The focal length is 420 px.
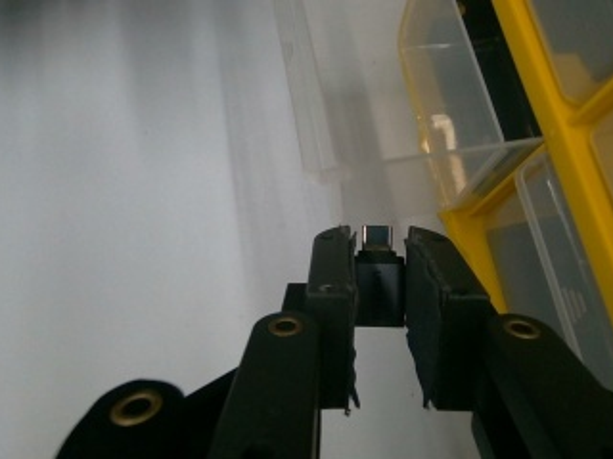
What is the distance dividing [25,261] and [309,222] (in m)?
0.17

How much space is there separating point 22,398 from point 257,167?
0.18 metres

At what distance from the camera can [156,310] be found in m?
0.24

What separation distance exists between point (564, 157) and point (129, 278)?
227mm

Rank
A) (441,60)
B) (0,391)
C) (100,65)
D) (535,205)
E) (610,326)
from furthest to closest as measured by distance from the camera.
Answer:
(100,65) > (0,391) > (441,60) > (535,205) > (610,326)

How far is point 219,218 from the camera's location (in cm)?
25.7

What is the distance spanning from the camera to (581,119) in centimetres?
13.6

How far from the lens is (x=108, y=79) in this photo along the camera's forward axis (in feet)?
0.94

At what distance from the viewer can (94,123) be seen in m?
0.28

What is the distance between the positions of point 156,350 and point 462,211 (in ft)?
0.62

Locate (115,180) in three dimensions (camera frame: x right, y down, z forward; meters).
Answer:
(-0.117, -0.030, 0.265)

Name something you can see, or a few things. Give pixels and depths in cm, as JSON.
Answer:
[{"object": "small black adapter", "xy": [376, 278], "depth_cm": 8.8}]

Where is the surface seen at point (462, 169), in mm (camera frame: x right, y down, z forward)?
(65, -25, 168)

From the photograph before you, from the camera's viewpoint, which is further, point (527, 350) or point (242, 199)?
point (242, 199)

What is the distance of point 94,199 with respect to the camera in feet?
0.86

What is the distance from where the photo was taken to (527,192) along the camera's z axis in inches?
6.30

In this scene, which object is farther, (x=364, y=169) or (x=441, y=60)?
(x=441, y=60)

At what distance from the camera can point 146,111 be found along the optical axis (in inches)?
10.98
